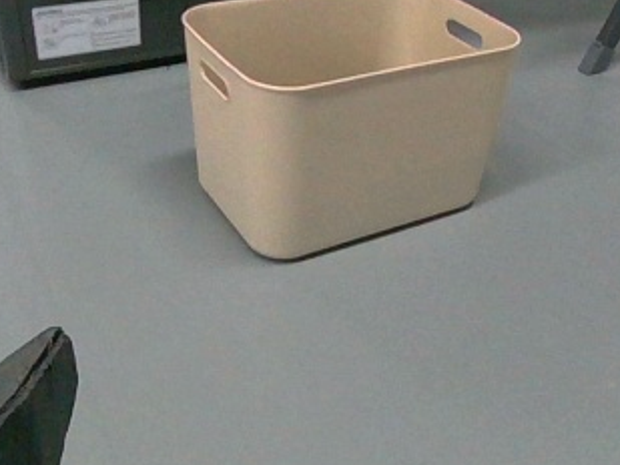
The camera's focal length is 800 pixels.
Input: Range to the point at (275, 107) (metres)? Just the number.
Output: 0.88
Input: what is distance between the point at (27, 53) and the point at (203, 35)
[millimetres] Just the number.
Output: 401
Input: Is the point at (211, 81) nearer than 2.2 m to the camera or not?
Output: yep
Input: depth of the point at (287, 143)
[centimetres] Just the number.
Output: 90
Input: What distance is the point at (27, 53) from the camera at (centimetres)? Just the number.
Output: 130
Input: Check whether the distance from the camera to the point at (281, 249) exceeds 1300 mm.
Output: nope
